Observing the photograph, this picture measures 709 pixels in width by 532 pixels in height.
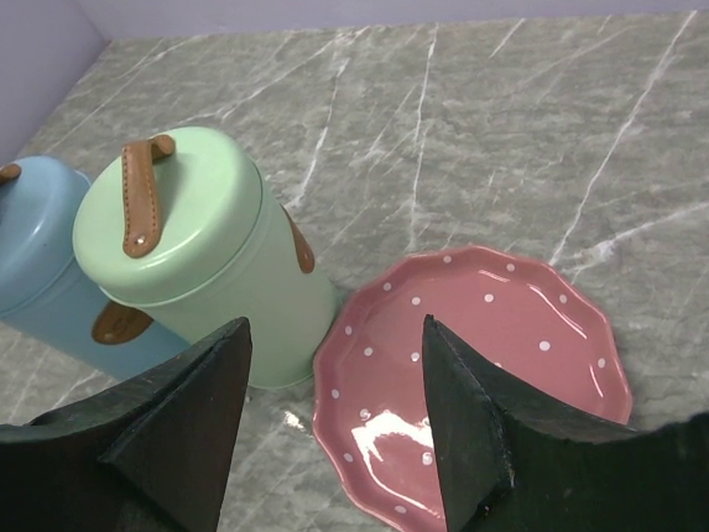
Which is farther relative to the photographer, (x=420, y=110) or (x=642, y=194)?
(x=420, y=110)

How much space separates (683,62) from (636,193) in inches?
5.83

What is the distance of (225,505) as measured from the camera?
0.331m

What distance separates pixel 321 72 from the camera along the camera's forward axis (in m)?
0.558

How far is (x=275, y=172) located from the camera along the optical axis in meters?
0.492

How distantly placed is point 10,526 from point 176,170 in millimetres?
231

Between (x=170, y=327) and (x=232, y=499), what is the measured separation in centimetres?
14.1

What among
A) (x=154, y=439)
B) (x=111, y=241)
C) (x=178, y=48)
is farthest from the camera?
(x=178, y=48)

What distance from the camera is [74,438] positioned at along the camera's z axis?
0.196 feet

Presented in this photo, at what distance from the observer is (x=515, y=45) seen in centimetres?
48.7

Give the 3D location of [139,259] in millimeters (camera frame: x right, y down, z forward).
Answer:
(-104, -3, 233)

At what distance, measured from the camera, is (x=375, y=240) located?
41.2cm

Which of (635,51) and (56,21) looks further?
(56,21)

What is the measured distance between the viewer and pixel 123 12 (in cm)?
72.1

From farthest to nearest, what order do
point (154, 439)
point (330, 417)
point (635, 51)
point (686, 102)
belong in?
point (635, 51) → point (686, 102) → point (330, 417) → point (154, 439)

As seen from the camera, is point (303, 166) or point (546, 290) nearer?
point (546, 290)

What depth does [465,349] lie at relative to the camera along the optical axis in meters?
0.115

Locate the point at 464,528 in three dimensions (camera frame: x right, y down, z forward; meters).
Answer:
(0.021, 0.049, 0.090)

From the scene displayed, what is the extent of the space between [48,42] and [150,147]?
0.644 m

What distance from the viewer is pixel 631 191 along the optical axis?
36.7cm

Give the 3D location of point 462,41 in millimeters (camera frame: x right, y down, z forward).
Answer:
(114, -237, 515)

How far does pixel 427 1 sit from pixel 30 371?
554 mm

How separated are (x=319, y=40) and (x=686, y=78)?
38.9cm
